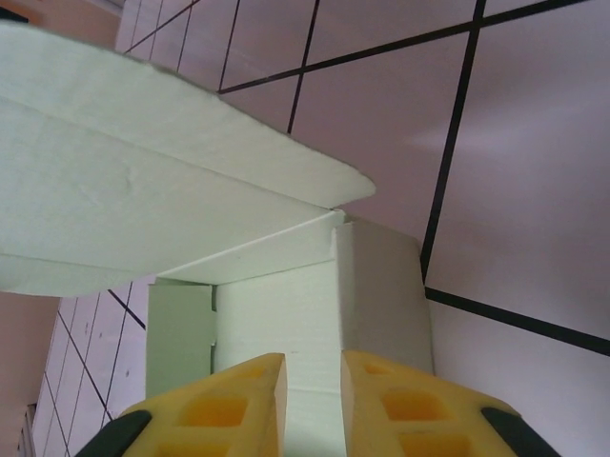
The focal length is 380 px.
Q1. how far apart the spot at pixel 379,207 and the spot at pixel 493,43
Report lengths in cm.
A1. 7.1 centimeters

Q2. Guess how far the spot at pixel 547,200 is from the lens. Report lengths in cm.
A2. 11.2 centimeters

Q3. The spot at pixel 154,245 — depth, in cm?
A3. 13.9 centimeters

Q4. The spot at pixel 301,110 is how far from the spot at pixel 547,200, in cm?
A4. 13.4 centimeters

Q5. Estimate the real-world distance between the spot at pixel 42,384 and the spot at pixel 517,305. Report lengths in cm.
A5. 72.4 centimeters

Q6. How much distance separates the camera from the spot at pixel 42,384, in cm?
A6. 60.1 centimeters

Q7. Can you tell how far the spot at pixel 379,207 is from the camera, in cm?
A7. 15.8 centimeters

